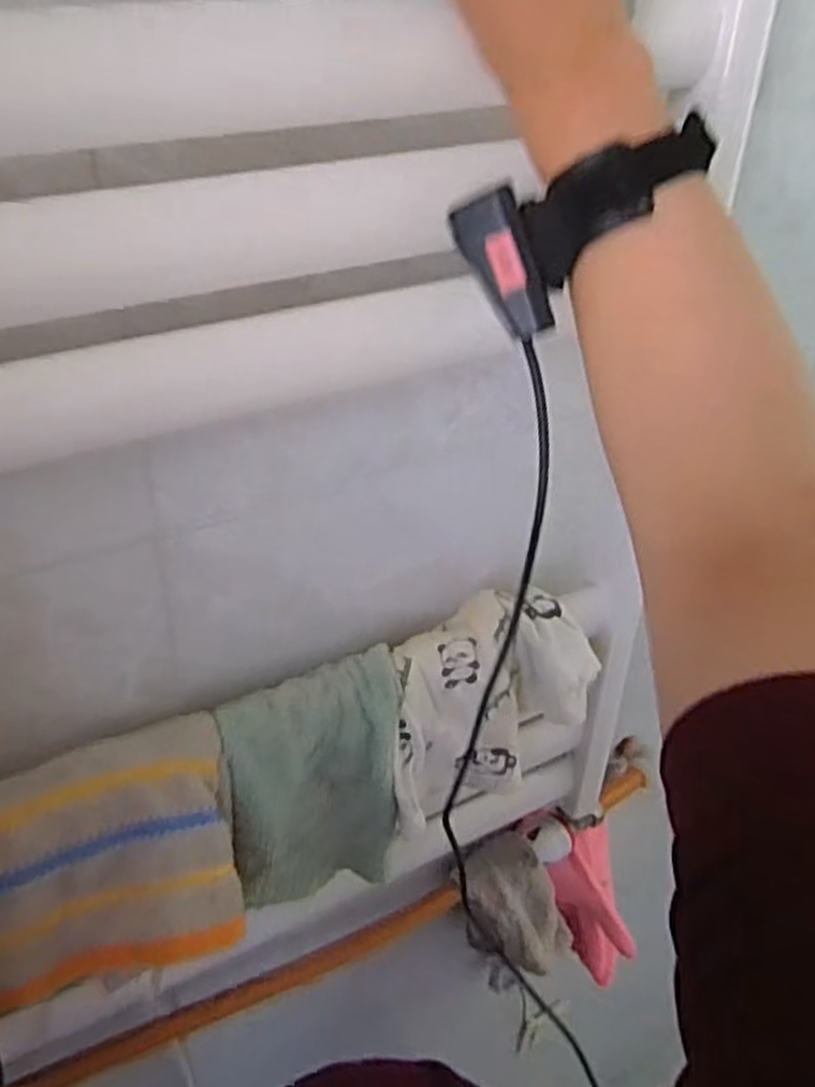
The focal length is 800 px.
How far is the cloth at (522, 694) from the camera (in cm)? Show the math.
Endpoints: (561, 600), (402, 831)
True span: about 20.5 cm
Span in pixels = sqrt((561 - 402)^2 + (831 - 600)^2) = 280 px
Distance from the camera = focal length * true span / span in pixels = 800 * 20.5 / 280 = 58.6 cm
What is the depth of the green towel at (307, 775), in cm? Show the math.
Endpoints: (386, 645), (248, 906)
True span: about 20.7 cm
Span in pixels = sqrt((386 - 248)^2 + (906 - 645)^2) = 295 px
Distance from the camera = focal length * true span / span in pixels = 800 * 20.7 / 295 = 56.1 cm
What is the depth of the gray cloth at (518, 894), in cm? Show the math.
Endpoints: (489, 839), (539, 975)
True span: about 14.1 cm
Span in pixels = sqrt((539 - 489)^2 + (975 - 839)^2) = 145 px
Distance from the camera = focal length * true span / span in pixels = 800 * 14.1 / 145 = 77.8 cm
